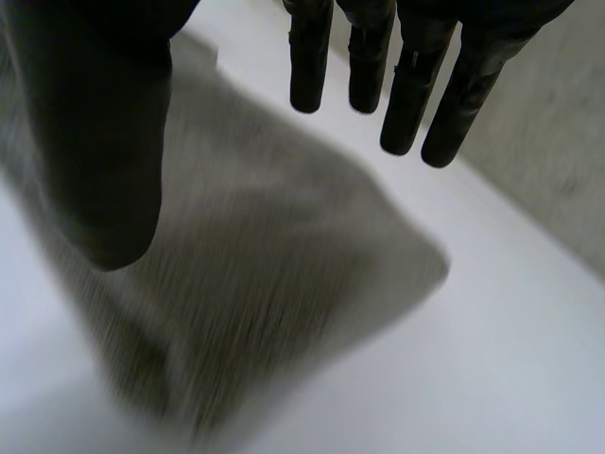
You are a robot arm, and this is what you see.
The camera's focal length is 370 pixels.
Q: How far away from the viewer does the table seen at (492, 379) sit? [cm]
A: 27.5 centimeters
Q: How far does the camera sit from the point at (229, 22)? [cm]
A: 57.8 centimeters
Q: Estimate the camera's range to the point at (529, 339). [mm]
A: 338 millimeters
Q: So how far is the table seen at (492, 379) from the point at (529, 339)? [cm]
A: 9.3 centimeters
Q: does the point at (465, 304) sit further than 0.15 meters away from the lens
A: Yep
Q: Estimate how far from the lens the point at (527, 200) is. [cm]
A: 59.6 centimeters
